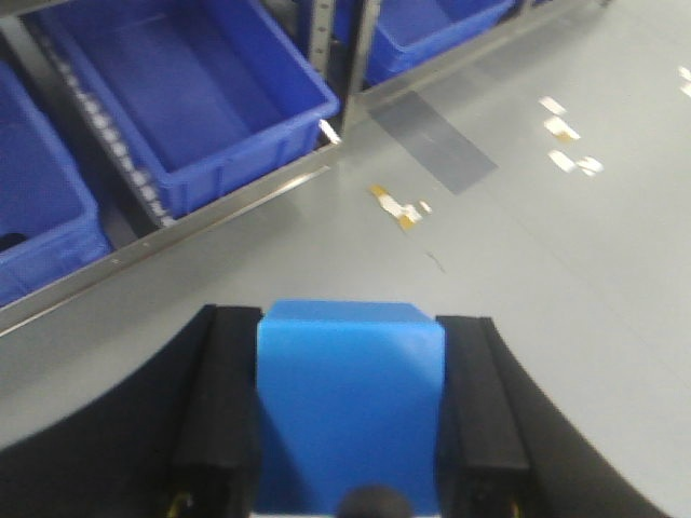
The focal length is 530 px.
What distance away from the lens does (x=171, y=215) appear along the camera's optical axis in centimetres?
103.9

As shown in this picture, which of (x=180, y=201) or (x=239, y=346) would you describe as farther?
(x=180, y=201)

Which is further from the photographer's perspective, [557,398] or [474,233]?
[474,233]

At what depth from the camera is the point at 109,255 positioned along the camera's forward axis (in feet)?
3.368

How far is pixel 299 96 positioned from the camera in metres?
1.095

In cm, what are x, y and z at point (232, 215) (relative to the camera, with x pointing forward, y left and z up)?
(117.7, 22.1, 4.6)

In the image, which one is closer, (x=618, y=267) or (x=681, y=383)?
(x=681, y=383)

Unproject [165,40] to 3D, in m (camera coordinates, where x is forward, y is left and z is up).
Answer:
(1.230, 0.384, 0.451)

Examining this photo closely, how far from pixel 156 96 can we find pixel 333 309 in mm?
1157

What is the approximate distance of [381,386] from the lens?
11.8cm

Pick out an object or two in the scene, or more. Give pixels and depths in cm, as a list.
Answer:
- bright blue block [351, 410]: 12.1 cm

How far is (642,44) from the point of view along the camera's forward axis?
181.5 cm

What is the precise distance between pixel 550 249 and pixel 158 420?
134.1 centimetres

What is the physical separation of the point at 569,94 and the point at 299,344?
1739 millimetres

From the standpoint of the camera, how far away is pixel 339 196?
1309 mm

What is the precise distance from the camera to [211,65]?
4.011ft

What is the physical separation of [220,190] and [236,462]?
0.977m

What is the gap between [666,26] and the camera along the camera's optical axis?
1899mm
